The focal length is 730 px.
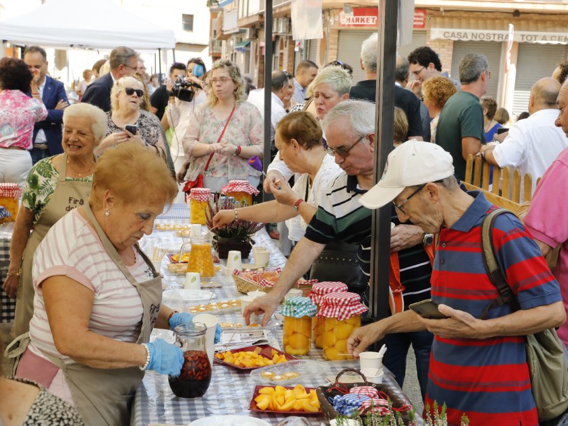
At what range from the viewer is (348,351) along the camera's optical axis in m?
2.62

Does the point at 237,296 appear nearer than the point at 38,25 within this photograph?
Yes

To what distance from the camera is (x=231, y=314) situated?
3.21 m

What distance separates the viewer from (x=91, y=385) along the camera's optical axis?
2.24 m

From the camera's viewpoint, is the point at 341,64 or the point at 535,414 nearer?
the point at 535,414

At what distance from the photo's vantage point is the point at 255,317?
302cm

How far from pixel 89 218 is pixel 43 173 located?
5.16ft

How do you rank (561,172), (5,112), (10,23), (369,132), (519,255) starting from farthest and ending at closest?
(10,23)
(5,112)
(369,132)
(561,172)
(519,255)

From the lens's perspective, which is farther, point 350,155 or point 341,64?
point 341,64

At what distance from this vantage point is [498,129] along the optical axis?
28.1ft

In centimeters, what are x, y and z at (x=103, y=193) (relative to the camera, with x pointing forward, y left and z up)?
(230, 56, 6)

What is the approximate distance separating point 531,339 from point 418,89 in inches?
232

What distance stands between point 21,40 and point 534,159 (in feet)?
22.3

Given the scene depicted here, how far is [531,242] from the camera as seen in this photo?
2163mm

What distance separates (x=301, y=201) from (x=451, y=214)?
150 cm

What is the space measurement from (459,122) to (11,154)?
3.84 meters

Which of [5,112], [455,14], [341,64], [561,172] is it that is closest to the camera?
[561,172]

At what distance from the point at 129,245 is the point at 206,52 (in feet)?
184

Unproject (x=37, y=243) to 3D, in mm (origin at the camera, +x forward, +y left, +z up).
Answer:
(3722, 1244, -156)

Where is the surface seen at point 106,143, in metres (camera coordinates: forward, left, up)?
(5.19, 1.25, 0.49)

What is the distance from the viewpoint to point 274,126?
7226mm

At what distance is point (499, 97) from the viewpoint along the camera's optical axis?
20674 millimetres

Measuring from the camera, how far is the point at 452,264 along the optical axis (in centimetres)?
226
